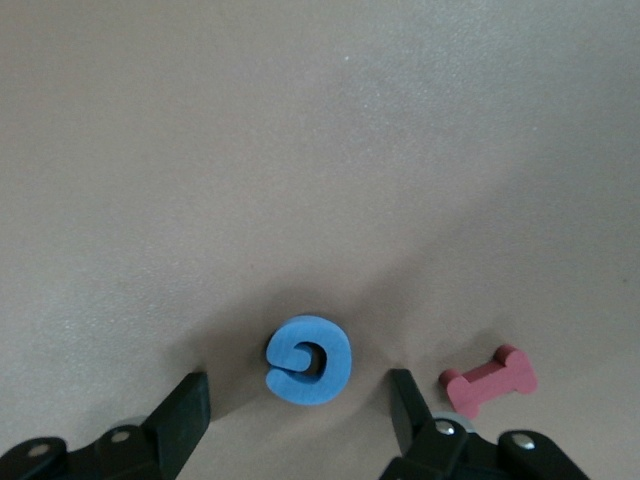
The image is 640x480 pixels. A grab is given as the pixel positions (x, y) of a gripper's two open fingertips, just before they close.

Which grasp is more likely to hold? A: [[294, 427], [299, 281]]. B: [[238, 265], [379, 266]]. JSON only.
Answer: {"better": "A", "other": "misses"}

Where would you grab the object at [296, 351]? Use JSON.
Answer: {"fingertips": [[238, 355], [376, 357]]}

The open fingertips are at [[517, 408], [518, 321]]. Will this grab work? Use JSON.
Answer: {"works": true}

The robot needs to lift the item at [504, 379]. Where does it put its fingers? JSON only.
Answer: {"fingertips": [[401, 410], [566, 344]]}

